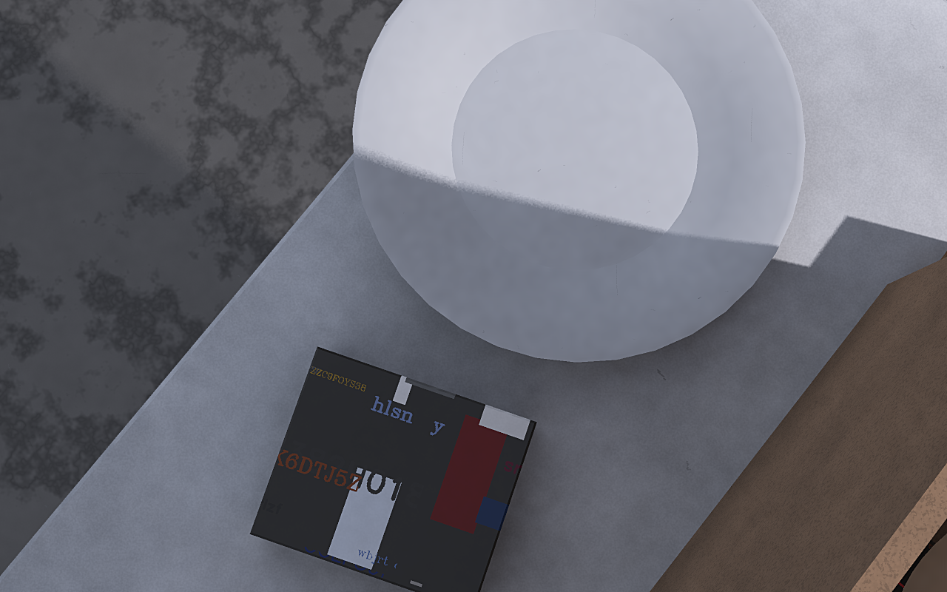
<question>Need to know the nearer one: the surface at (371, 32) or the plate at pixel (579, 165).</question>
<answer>The plate at pixel (579, 165)</answer>
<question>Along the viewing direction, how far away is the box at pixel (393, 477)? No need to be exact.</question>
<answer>50 cm</answer>
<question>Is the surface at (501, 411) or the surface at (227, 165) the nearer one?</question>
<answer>The surface at (501, 411)</answer>
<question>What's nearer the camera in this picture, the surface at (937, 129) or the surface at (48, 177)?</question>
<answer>The surface at (937, 129)</answer>
